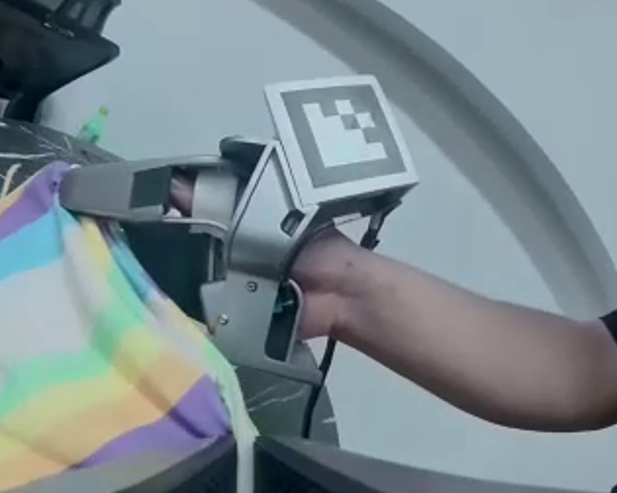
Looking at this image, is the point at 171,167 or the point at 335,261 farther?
the point at 335,261

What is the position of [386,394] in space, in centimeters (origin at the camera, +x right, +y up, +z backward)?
(27.5, -47.5, -91.4)

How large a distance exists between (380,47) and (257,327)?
1.063 m

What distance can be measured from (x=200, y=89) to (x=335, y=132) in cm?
108.0

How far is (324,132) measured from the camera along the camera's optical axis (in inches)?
5.50

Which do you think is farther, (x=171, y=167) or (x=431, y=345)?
(x=431, y=345)

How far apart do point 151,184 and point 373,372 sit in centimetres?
94.9

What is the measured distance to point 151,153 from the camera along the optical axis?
40.83 inches

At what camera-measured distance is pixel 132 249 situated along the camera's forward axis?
0.559 feet

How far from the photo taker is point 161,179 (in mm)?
134

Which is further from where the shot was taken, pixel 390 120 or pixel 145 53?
pixel 145 53

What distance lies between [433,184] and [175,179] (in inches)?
35.46

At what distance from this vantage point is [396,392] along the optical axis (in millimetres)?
910

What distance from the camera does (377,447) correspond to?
92.5cm

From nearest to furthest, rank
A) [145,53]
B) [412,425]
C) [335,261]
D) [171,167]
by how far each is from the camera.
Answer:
1. [171,167]
2. [335,261]
3. [412,425]
4. [145,53]

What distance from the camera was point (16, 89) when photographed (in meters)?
0.645

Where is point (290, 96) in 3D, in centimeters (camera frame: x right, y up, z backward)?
(-0.6, 7.2, -13.9)

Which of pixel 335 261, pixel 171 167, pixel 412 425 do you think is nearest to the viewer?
pixel 171 167

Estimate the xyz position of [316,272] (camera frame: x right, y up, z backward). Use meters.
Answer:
(0.004, -0.014, -0.163)

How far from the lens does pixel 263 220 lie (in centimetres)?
12.8

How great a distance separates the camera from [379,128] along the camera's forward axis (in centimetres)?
15.0

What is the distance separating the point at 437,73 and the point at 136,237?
100.0 centimetres

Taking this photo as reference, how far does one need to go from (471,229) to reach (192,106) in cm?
101.6
